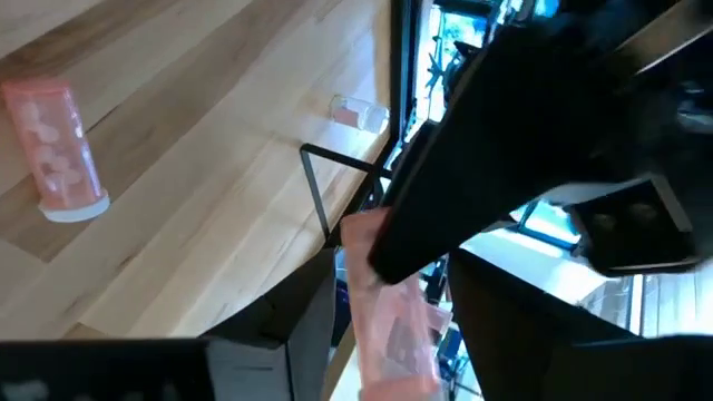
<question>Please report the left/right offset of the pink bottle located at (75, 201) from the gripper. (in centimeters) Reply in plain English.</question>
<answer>The off-center distance of the pink bottle located at (75, 201) from the gripper centerline is 15 centimeters to the left.</answer>
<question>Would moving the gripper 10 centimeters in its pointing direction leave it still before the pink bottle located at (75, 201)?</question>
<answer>Nope.</answer>
